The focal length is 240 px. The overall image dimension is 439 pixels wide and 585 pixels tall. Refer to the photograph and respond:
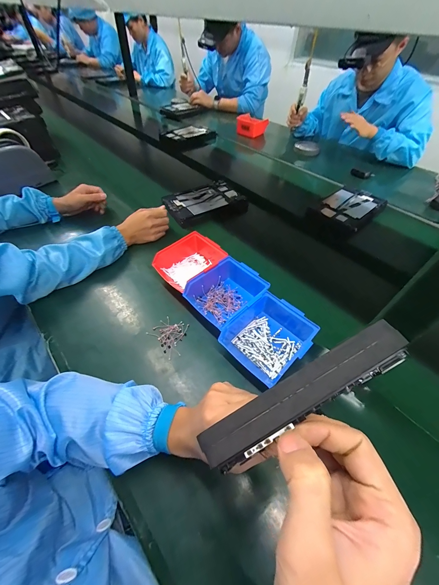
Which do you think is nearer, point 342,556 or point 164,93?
point 342,556

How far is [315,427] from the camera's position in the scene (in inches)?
6.29

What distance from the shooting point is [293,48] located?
1.781 meters

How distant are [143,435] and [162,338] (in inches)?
7.72

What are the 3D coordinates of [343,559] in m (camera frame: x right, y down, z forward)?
(0.061, 0.132, 0.118)

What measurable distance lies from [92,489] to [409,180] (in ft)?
4.808

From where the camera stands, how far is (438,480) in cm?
33.3

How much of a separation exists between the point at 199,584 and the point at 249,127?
4.902ft

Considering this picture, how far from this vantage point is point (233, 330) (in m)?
0.466

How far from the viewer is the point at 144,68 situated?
193.3 centimetres

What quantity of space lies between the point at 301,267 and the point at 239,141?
30.57 inches

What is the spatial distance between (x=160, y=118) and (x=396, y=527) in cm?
206.6

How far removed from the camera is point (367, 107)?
102.2 centimetres

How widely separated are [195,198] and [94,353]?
0.558m

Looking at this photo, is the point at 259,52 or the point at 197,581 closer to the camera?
the point at 197,581

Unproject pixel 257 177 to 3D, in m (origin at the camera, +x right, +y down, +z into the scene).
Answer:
(0.212, -0.648, 1.344)

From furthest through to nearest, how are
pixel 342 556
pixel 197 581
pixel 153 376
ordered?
1. pixel 153 376
2. pixel 197 581
3. pixel 342 556

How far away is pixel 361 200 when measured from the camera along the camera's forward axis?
0.790 m

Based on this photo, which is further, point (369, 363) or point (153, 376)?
point (153, 376)

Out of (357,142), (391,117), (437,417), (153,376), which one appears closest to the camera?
(153,376)

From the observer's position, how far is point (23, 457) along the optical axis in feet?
0.874

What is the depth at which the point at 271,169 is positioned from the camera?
1.281m

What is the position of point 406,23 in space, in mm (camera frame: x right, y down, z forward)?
(149, -214, 189)
